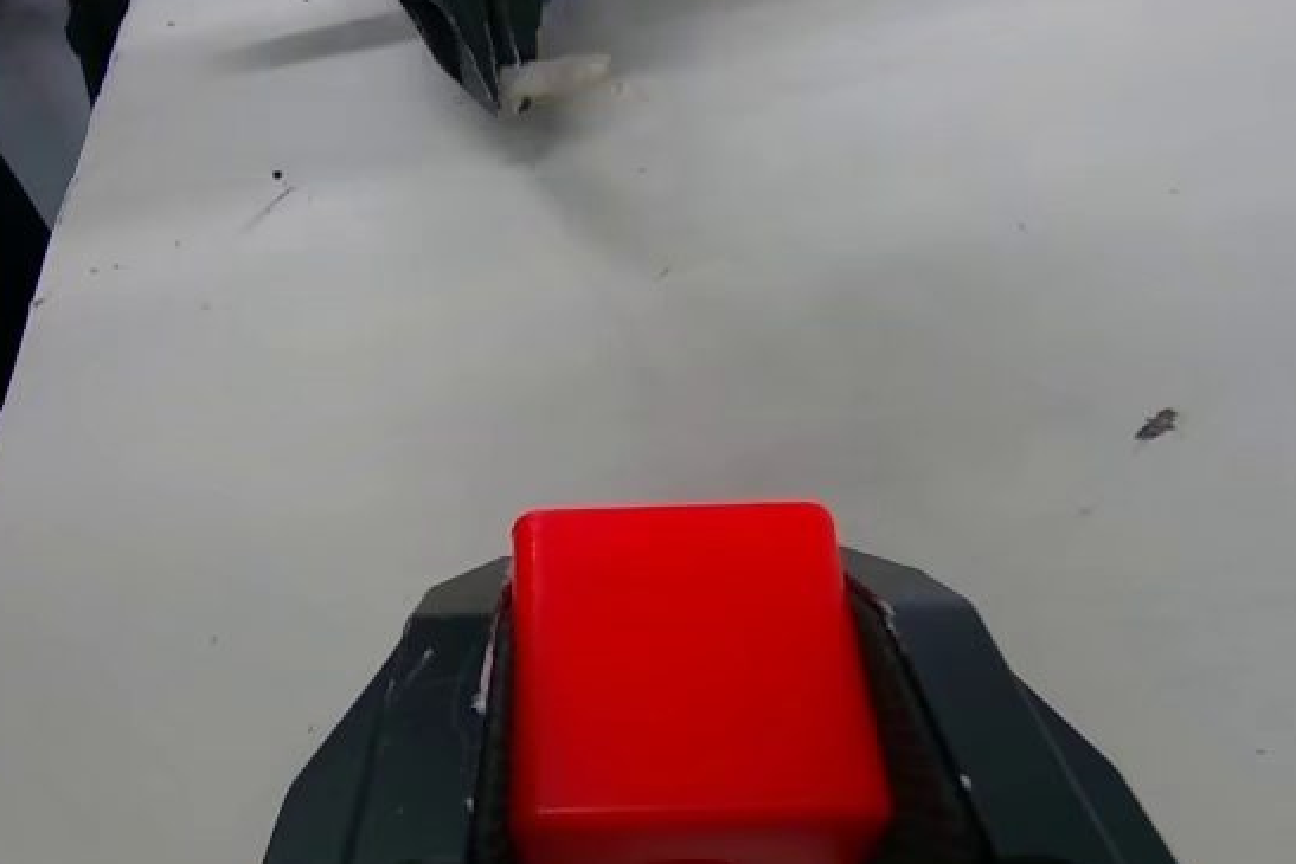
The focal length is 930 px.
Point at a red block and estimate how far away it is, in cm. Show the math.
Pixel: (697, 772)
Edge pixels: (515, 714), (868, 714)
Span in pixels = 868 - 515 = 353 px
Physical span ≈ 2.8 cm
Depth = focal length · physical span / span in pixels = 930 · 2.8 / 353 = 7.4 cm
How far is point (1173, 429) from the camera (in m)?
0.12
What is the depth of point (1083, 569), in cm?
10.5
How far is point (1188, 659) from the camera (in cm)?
9.7
